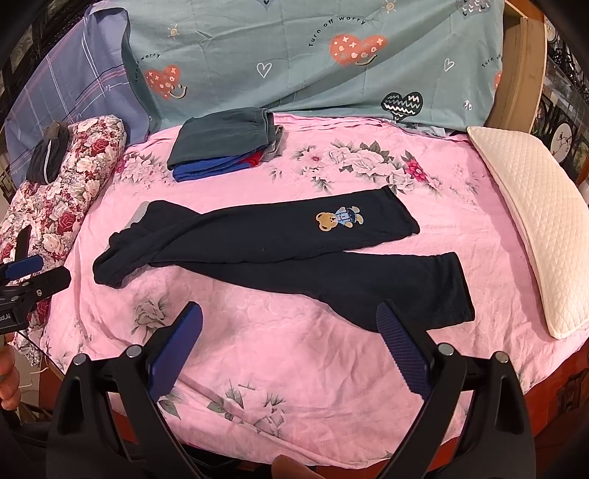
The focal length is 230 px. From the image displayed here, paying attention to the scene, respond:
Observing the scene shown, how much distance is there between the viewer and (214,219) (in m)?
0.364

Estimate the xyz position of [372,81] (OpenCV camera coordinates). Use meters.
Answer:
(0.235, -0.467, 0.506)

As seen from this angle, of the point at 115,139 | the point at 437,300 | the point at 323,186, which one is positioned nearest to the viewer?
the point at 437,300

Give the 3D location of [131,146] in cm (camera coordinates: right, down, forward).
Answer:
(-58.2, -34.4, 61.2)

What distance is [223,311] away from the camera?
0.304m

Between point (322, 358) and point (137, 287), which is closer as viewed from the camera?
point (322, 358)

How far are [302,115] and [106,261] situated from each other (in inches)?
24.75

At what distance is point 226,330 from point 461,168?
0.721 m

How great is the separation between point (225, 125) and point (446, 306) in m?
0.575

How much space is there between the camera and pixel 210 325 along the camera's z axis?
0.952 ft

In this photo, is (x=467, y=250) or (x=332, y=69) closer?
(x=467, y=250)

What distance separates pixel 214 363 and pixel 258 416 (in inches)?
3.55

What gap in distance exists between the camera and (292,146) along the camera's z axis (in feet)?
1.769

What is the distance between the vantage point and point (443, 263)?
304mm

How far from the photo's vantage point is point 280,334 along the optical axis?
279mm

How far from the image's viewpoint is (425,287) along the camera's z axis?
0.290 metres

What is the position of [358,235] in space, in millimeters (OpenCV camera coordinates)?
(109, -9, 361)

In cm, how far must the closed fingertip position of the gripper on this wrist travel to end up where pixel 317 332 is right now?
17.2

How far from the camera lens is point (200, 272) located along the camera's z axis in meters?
0.345

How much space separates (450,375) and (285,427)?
0.231 m

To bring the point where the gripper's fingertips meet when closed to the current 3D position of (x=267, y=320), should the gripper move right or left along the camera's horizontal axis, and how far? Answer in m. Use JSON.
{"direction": "left", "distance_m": 0.034}

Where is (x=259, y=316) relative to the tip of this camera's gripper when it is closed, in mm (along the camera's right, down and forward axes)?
(-46, 67, 168)

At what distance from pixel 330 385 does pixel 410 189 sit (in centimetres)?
42.0

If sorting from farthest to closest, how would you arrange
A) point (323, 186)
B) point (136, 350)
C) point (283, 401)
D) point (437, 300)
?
point (323, 186) → point (437, 300) → point (283, 401) → point (136, 350)

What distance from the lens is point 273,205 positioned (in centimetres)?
39.9

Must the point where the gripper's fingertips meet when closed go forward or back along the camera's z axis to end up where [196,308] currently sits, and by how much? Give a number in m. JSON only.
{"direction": "back", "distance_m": 0.026}

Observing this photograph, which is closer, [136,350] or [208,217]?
[136,350]
